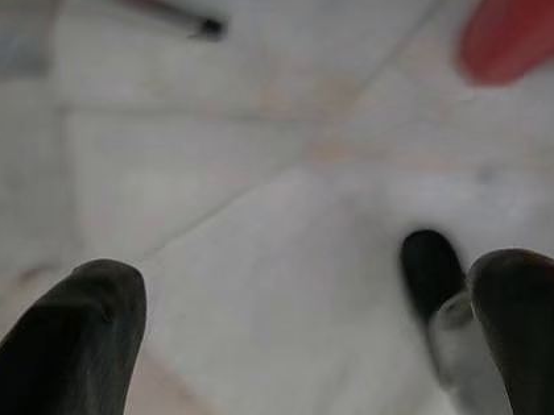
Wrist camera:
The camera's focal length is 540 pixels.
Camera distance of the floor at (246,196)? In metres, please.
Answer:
0.634 metres.
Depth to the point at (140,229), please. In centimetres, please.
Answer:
65.5 centimetres.
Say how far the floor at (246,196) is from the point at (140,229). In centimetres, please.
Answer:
13.8 centimetres.
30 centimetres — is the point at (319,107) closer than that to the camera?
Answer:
No.
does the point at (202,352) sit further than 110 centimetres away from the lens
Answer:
No.
